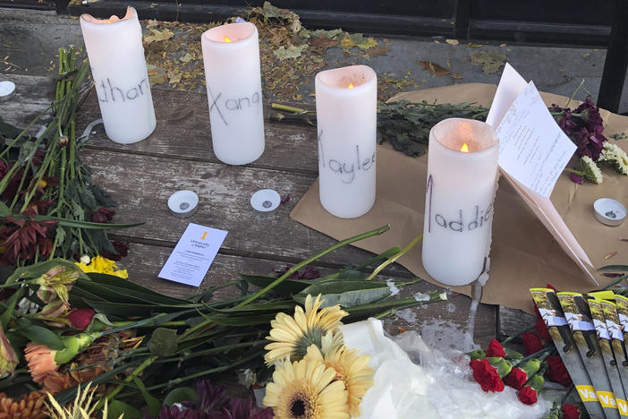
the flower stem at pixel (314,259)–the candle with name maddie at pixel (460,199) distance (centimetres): 18
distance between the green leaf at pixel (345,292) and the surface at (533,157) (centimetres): 33
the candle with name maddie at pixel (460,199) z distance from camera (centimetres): 106
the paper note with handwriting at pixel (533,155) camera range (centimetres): 117
